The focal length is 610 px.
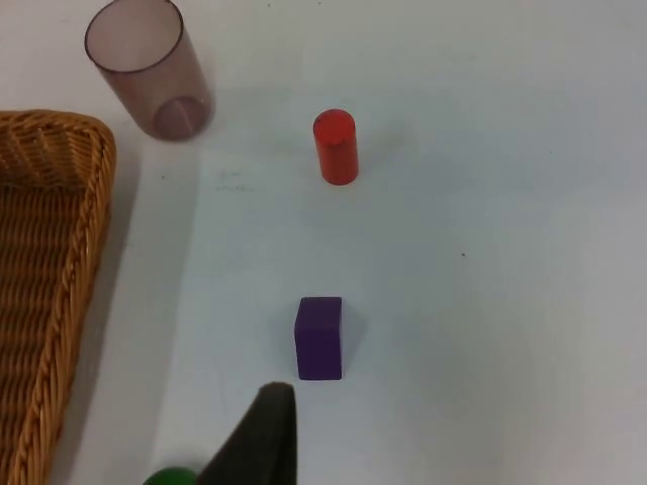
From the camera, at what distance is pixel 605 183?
0.457 m

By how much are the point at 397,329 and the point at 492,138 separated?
17.3cm

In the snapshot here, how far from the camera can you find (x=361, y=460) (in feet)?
1.292

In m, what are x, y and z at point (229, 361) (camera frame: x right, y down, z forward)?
(-0.064, 0.070, 0.428)

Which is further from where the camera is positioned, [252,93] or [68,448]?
[252,93]

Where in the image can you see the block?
[320, 336]

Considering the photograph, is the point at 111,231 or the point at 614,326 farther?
the point at 111,231

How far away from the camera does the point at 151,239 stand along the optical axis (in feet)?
1.553

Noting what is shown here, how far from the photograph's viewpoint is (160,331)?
17.41 inches

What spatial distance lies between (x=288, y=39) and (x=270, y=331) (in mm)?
267

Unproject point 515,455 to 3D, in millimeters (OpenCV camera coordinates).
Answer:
(120, 122, 387)

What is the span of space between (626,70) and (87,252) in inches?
16.99

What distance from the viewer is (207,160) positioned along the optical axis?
499mm

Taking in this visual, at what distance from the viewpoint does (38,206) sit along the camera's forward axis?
0.486m

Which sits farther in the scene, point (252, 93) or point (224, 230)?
point (252, 93)

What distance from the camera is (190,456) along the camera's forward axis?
0.405 meters

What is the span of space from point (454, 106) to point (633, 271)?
18.4cm

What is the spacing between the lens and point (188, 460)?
0.404 m
